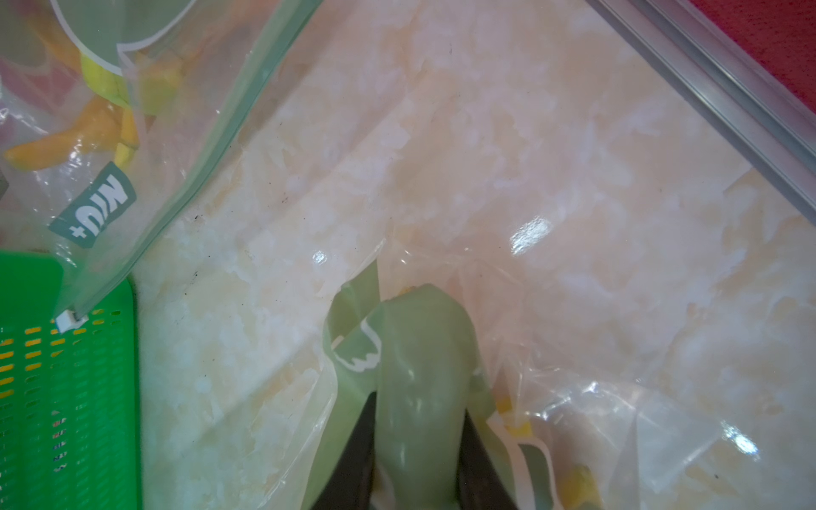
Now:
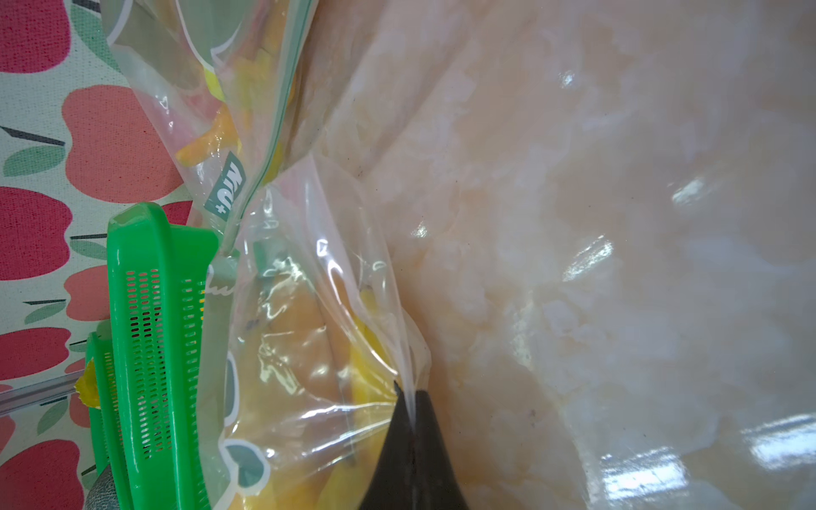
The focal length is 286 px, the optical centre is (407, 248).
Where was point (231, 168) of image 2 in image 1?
[108, 182]
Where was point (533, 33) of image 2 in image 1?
[457, 105]
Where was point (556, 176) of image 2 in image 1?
[475, 221]
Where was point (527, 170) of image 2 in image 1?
[453, 215]
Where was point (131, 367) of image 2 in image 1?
out of view
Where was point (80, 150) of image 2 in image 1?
out of view
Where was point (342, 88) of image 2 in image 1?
[266, 110]
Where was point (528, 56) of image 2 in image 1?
[454, 122]
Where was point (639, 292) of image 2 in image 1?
[535, 314]
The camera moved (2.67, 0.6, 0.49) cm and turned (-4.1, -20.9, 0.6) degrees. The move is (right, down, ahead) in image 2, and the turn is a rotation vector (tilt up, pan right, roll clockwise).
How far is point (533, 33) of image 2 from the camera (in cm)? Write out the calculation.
In image 1: (457, 105)
Lens distortion: small, but non-square pixels can throw off triangulation
Estimated depth ≈ 14.2 cm
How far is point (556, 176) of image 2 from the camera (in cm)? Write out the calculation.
In image 1: (475, 221)
Lens distortion: small
Without the rotation = (475, 221) rotated by (4.1, 20.9, -0.6) degrees = (603, 192)
Parallax in x = 603 - 556 = 47 px
Pixels from centre = 603 - 407 = 196 px
Depth = (focal length × move right - pixels from centre × move ahead) / parallax = (286 × 2.67 - 196 × 0.49) / 47 = (763.62 - 96.04) / 47 = 667.58 / 47 = 14.2 cm
